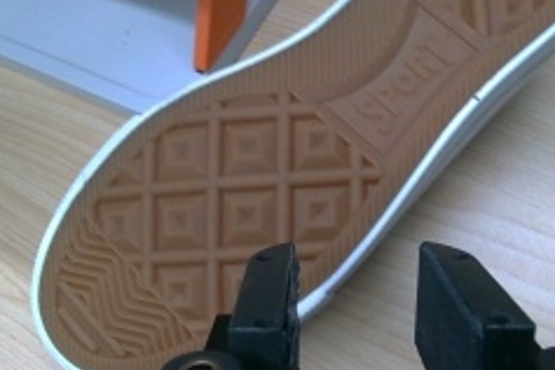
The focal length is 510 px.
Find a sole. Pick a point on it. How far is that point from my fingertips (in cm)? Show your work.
Where the fingertips would meet: pixel (355, 277), depth ≈ 11.2 cm
Sole: pixel (289, 153), depth ≈ 17.1 cm
Forward = object depth - fingertip depth = 17.1 - 11.2 = 5.9 cm
Right of the fingertips ≈ -1.8 cm
Down from the fingertips ≈ -3.8 cm
Total distance = √(forward² + right² + down²) = √(5.9² + (-1.8)² + (-3.8)²) = 7.2 cm
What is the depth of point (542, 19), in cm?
16.8
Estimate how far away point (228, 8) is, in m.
0.232
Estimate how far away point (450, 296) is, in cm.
8.5
